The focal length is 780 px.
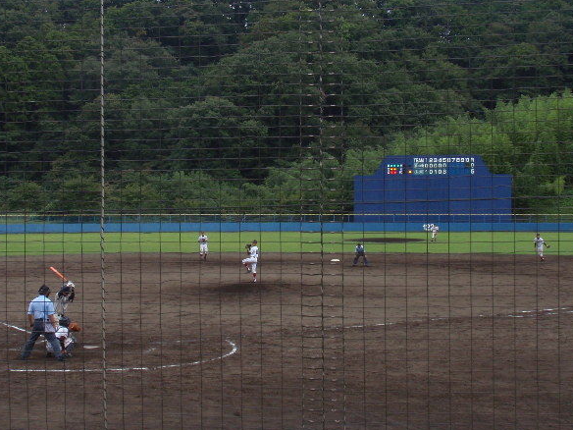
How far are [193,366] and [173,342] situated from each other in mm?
2230

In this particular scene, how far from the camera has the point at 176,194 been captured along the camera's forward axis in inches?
217

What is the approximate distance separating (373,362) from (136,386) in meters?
3.66

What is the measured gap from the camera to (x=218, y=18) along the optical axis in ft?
16.5

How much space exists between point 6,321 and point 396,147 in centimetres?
1187

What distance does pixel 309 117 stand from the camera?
4.67 meters

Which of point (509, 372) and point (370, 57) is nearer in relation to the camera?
point (370, 57)

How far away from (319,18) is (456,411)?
5867 millimetres

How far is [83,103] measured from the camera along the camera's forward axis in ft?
17.0

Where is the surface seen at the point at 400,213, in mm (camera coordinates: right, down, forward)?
(869, -12, 5921)

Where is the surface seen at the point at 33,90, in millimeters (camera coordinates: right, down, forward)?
(-1699, -835, 5228)

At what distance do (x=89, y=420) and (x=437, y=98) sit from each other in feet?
18.6

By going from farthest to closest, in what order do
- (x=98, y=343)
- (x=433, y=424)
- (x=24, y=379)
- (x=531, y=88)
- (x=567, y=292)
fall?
(x=567, y=292) → (x=98, y=343) → (x=24, y=379) → (x=433, y=424) → (x=531, y=88)

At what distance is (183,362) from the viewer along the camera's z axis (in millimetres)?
11995

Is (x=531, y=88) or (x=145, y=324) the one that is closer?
(x=531, y=88)

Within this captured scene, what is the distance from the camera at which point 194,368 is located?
1156cm

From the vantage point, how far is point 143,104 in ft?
16.9

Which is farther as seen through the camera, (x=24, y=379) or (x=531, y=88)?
(x=24, y=379)

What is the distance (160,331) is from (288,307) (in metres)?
4.02

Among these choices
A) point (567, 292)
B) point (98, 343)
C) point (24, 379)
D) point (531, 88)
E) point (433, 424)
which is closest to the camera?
point (531, 88)

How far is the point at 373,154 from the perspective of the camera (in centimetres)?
551

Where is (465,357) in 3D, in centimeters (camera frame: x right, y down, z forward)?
(279, 223, 1219)

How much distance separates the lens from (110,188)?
5.21m
